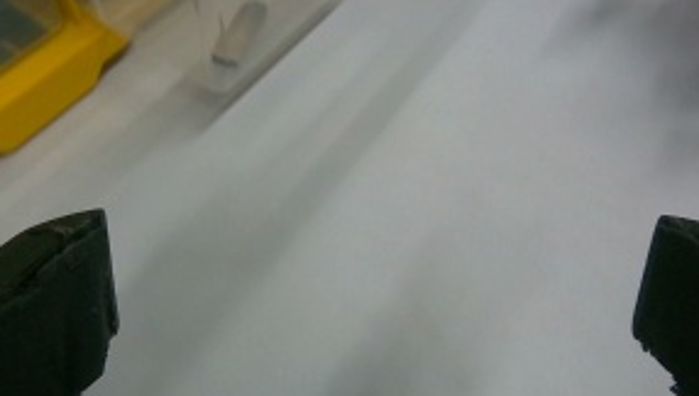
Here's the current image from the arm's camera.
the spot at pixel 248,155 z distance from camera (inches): 9.1
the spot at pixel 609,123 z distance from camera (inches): 10.2
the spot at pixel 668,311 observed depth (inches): 3.3
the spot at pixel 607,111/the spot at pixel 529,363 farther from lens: spot at pixel 607,111
